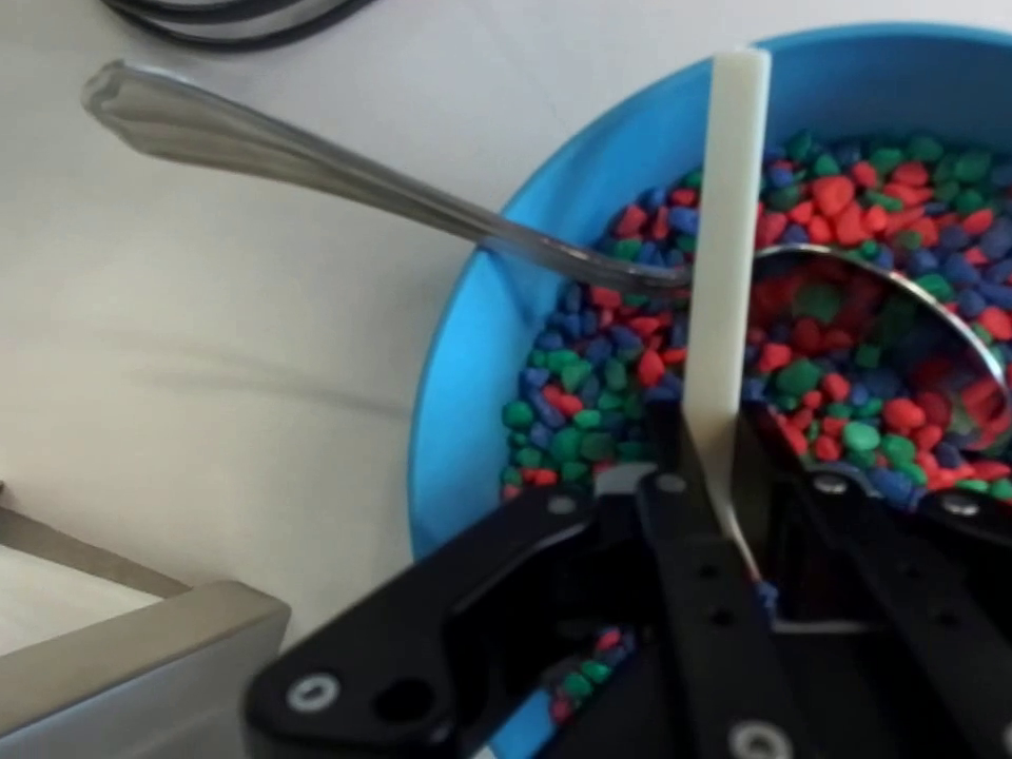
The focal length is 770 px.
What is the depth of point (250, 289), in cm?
24.7
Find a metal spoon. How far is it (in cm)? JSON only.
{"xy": [335, 173], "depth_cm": 14.9}
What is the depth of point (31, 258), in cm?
26.6
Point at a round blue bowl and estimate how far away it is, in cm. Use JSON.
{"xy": [461, 417], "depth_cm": 17.0}
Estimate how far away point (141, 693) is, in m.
0.183
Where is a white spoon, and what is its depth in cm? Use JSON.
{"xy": [728, 232], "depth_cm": 14.5}
